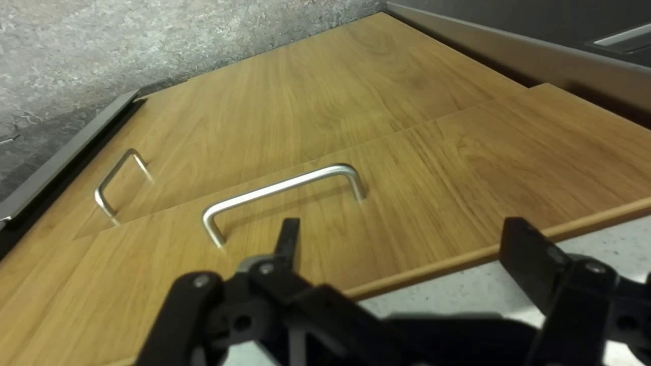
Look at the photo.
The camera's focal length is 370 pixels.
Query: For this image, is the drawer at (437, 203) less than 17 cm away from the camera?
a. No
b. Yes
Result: a
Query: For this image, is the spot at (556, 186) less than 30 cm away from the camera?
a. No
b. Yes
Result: b
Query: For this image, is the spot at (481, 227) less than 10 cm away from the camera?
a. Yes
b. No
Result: b
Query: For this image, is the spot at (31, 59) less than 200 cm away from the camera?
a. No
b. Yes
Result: b
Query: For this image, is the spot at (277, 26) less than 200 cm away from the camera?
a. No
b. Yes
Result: b
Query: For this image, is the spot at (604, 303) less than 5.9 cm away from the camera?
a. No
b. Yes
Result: a
